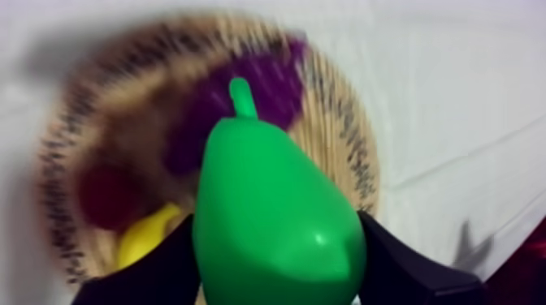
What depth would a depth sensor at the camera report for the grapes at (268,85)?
27.4 centimeters

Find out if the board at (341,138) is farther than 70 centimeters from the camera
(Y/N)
N

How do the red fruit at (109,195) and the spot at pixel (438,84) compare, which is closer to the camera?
The red fruit at (109,195)

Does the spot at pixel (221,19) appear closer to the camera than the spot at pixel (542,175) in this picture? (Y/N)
Y

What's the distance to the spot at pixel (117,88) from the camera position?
22.9 centimeters

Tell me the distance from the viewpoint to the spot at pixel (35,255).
22.9 centimeters

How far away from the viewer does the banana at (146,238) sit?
24.0 centimeters

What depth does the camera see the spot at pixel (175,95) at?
24.9 centimeters

